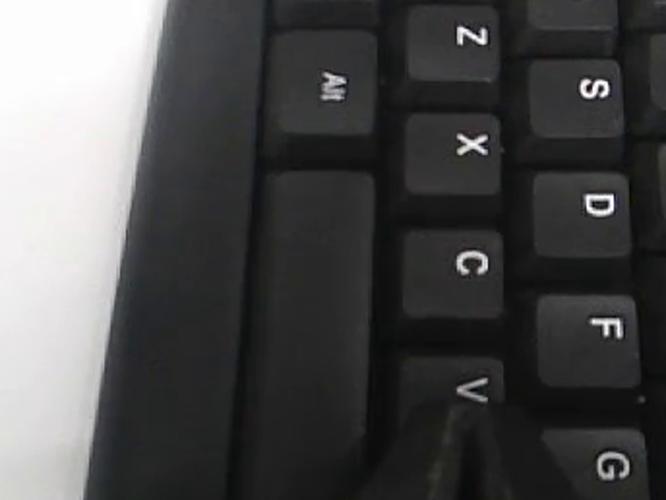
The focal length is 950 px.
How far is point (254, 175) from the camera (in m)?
0.144
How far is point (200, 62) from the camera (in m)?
0.151
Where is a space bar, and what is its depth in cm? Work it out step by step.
Pixel: (301, 375)
Endpoints: (247, 378), (369, 388)
Size in pixels = √((369 − 247)² + (388 − 378)²) = 122 px
Physical size ≈ 1.7 cm
Distance from the camera = focal length × physical size / size in pixels = 950 × 1.7 / 122 = 13.2 cm
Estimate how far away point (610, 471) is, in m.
0.127
